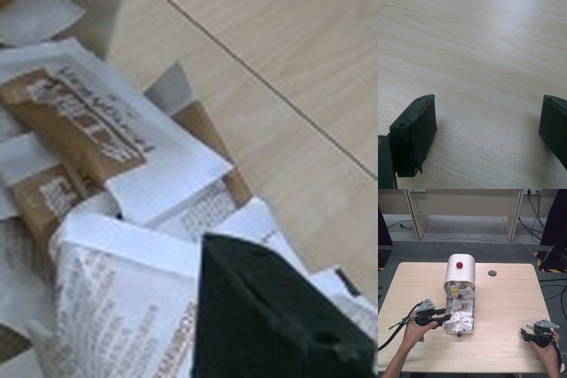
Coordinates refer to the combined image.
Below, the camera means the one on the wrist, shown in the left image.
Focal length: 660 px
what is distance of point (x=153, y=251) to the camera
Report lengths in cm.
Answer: ~15.3 cm
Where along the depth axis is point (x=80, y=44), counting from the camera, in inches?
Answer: ~8.5 in
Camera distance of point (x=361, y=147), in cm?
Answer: ~32.6 cm
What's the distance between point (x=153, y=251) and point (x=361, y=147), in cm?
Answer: ~19.5 cm
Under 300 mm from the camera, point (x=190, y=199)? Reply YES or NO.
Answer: YES
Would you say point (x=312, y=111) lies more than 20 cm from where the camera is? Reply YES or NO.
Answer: YES
